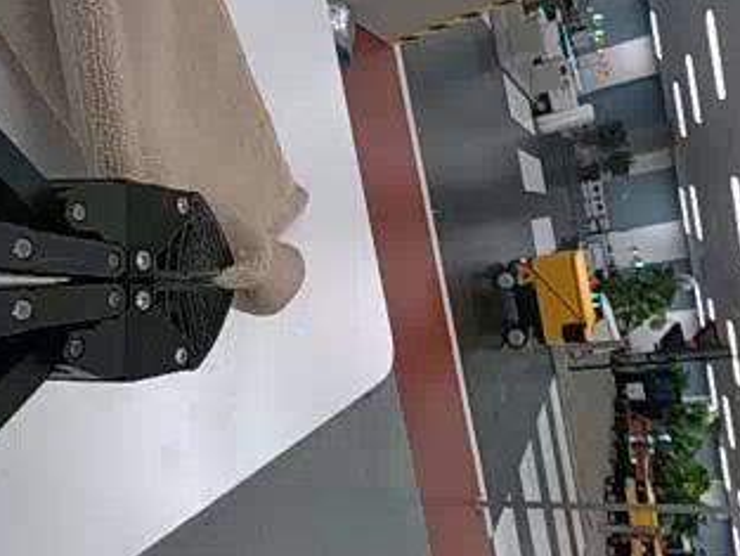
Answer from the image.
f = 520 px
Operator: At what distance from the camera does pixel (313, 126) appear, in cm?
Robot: Maybe 51.1 centimeters.
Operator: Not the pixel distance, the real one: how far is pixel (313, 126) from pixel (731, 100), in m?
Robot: Around 8.346 meters, point to point.
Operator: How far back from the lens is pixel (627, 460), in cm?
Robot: The camera is 973.2 centimeters from pixel (627, 460).
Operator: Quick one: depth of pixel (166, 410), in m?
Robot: Roughly 0.316 meters from the viewpoint.
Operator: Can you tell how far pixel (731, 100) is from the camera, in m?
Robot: About 6.726 meters.
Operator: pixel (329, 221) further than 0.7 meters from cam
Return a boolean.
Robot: False
